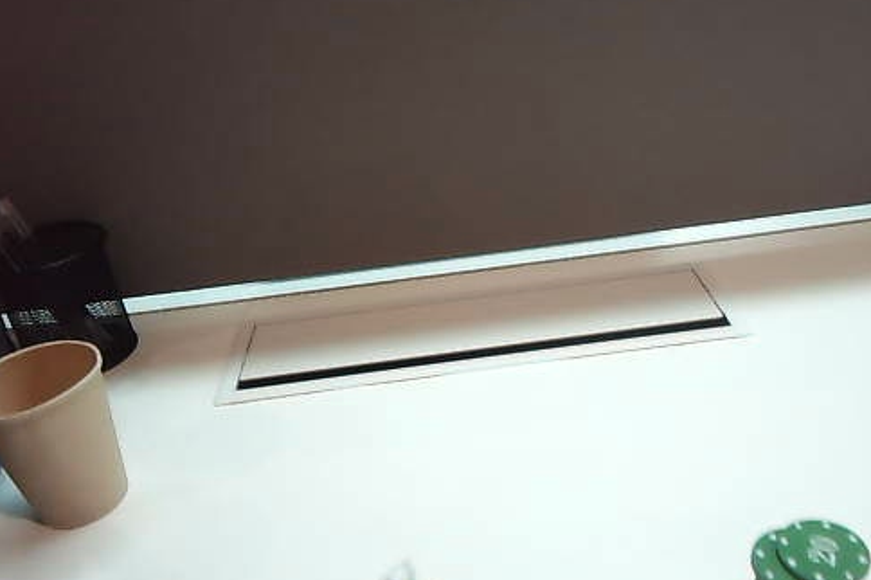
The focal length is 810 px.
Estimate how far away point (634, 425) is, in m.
0.525
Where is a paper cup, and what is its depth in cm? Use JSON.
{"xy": [47, 431], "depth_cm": 45.2}
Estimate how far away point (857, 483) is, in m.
0.463
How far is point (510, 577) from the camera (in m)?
0.429
